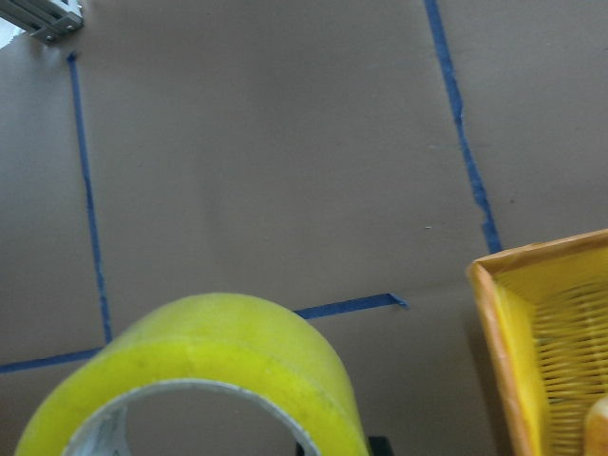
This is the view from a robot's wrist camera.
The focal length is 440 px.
> Report the depth value at point (x=532, y=68).
0.352 m
> Between point (x=439, y=83) and point (x=286, y=149), how far is it?
0.148 m
> What's the camera depth reading for point (x=309, y=180)?
0.410 m
> is point (x=286, y=172) closer than 0.3 m to the camera
Write 1 for yes and 0 for no.
0
> Is point (x=439, y=83) more distant from the camera than 0.9 m? Write 1 for yes and 0 for no.
0
